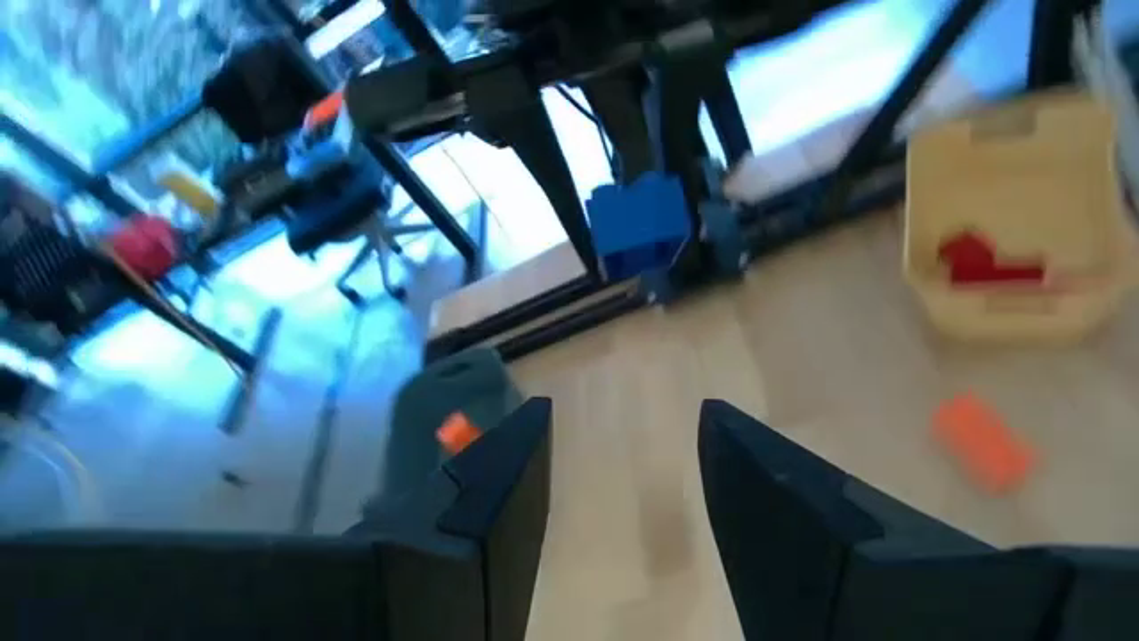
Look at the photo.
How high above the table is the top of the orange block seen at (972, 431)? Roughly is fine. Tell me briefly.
Its top is 1 inch up.

